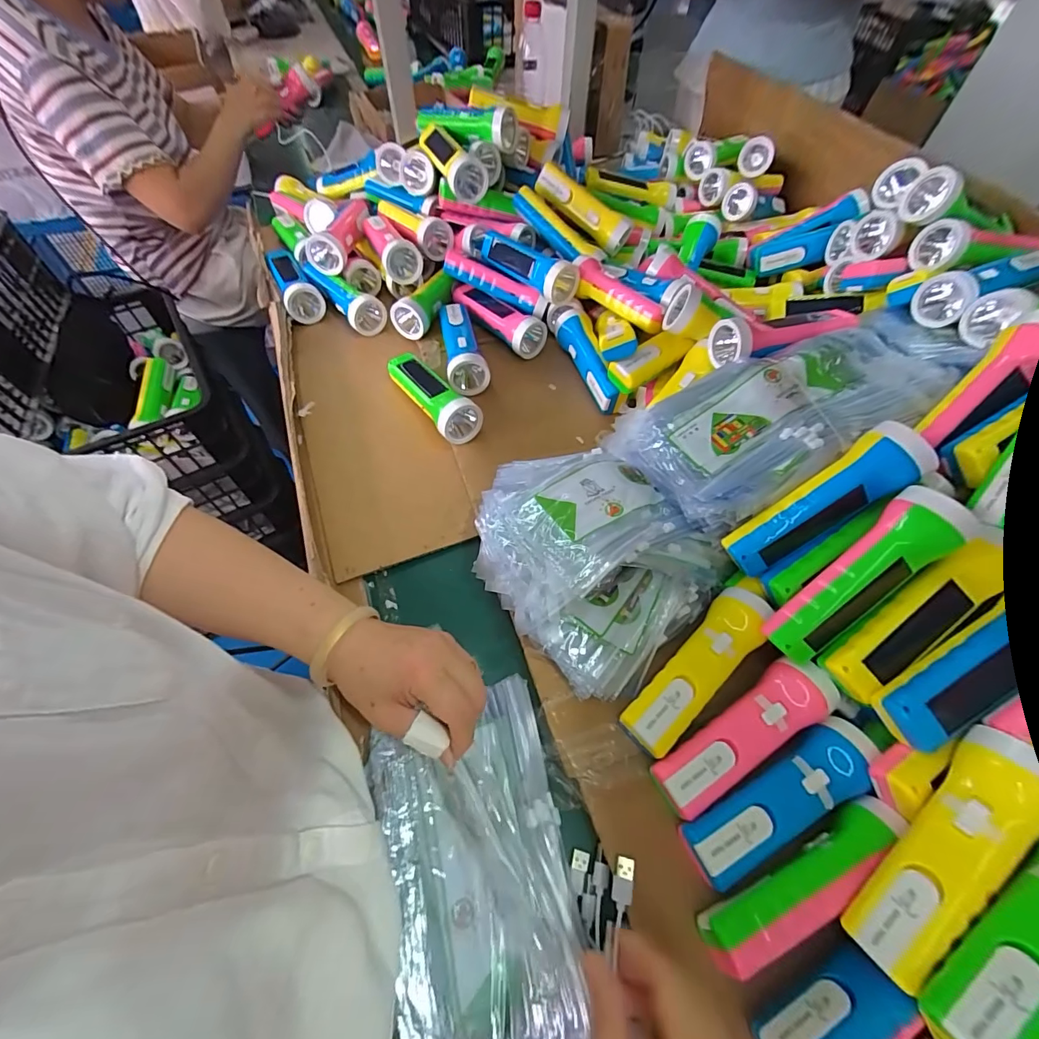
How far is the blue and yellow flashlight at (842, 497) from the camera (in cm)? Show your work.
Endpoints: (729, 555), (924, 438)
True span ~ 19.2 cm
Span in the image = sqrt((924 - 729)**2 + (555 - 438)**2) = 227 px
Focal length ~ 440 px
Distance = focal length * true span / span in the image = 440 * 19.2 / 227 = 37.2 cm
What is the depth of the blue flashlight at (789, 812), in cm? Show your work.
Endpoints: (695, 862), (870, 738)
True span ~ 16.4 cm
Span in the image = sqrt((870 - 695)**2 + (862 - 738)**2) = 214 px
Distance = focal length * true span / span in the image = 440 * 16.4 / 214 = 33.7 cm
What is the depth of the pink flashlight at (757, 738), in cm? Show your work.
Endpoints: (665, 794), (825, 671)
True span ~ 16.3 cm
Span in the image = sqrt((825 - 665)**2 + (794 - 671)**2) = 202 px
Distance = focal length * true span / span in the image = 440 * 16.3 / 202 = 35.5 cm
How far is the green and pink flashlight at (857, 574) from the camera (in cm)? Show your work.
Endpoints: (769, 641), (954, 500)
True span ~ 18.2 cm
Span in the image = sqrt((954 - 769)**2 + (641 - 500)**2) = 233 px
Distance = focal length * true span / span in the image = 440 * 18.2 / 233 = 34.4 cm
